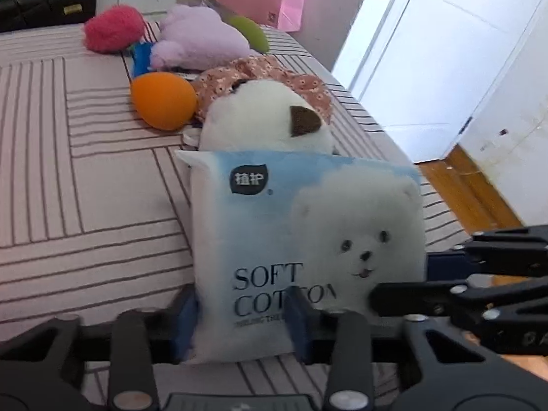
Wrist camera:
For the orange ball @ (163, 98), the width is 4.5 centimeters.
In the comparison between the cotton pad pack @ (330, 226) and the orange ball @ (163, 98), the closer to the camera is the cotton pad pack.
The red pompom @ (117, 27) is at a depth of 28.9 centimeters.
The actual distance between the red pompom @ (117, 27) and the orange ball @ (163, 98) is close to 11.7 centimeters.
